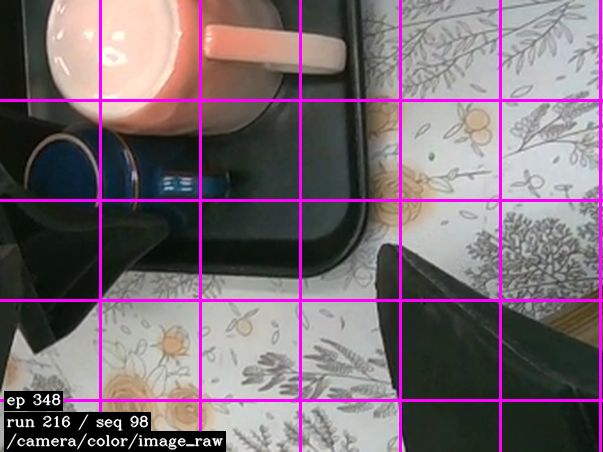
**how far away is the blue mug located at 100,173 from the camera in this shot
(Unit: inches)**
around 12.2 inches

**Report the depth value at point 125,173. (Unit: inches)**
around 12.5 inches

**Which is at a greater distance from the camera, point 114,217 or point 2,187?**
point 114,217

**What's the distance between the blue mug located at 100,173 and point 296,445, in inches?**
around 7.0 inches

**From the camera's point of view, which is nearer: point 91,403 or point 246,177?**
point 246,177

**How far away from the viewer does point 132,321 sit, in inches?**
around 16.2 inches

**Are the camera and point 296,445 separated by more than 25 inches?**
no

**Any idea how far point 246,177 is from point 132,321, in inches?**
around 4.6 inches

